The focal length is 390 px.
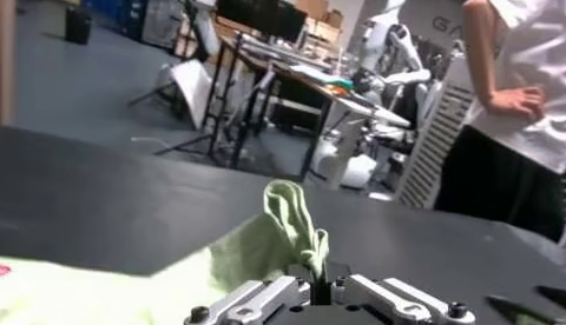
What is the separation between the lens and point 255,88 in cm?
220.0

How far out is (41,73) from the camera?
3.237 meters

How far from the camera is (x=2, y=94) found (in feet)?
2.909

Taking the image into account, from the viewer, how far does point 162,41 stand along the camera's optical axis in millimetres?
5993

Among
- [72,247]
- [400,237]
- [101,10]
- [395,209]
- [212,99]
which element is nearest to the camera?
[72,247]

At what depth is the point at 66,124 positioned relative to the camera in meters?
2.502

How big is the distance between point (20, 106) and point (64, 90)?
589mm

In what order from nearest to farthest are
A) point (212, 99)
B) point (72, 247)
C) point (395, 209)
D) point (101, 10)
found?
point (72, 247)
point (395, 209)
point (212, 99)
point (101, 10)

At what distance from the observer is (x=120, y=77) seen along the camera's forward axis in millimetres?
3904

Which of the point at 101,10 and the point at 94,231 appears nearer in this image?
the point at 94,231

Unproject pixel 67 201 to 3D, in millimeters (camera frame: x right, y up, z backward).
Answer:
(-222, -41, -408)

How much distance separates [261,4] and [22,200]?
1930 millimetres

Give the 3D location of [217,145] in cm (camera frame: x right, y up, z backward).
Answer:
(-45.4, 11.7, -274.9)

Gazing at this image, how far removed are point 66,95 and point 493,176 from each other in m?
2.954

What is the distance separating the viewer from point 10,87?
2.935 ft

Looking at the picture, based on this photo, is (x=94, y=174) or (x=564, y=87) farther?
(x=564, y=87)

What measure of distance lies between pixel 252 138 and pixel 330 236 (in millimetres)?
3008

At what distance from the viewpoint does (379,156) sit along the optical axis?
133.82 inches

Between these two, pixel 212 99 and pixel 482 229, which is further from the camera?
pixel 212 99

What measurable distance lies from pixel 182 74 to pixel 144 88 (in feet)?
2.711

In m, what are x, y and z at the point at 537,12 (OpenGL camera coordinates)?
(0.649, 0.383, -0.965)

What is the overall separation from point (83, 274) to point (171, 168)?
264 mm

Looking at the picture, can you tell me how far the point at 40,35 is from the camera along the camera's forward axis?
14.239 ft
